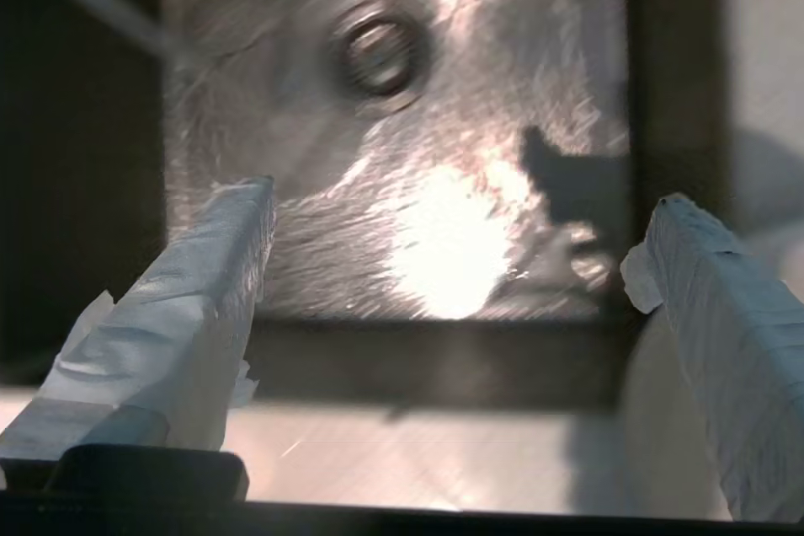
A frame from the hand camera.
The true width of the drain at x=380, y=37 is 3.9 in.
In camera coordinates, the drain at x=380, y=37 has a depth of 22.1 in.
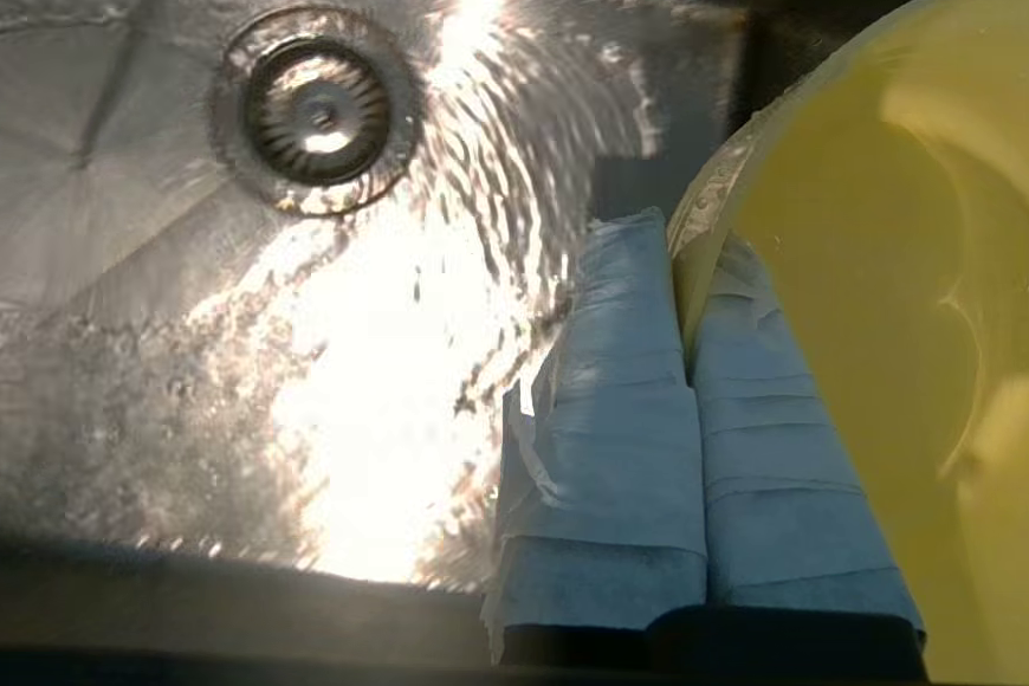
In camera coordinates, the drain at x=314, y=95 has a depth of 17.9 in.
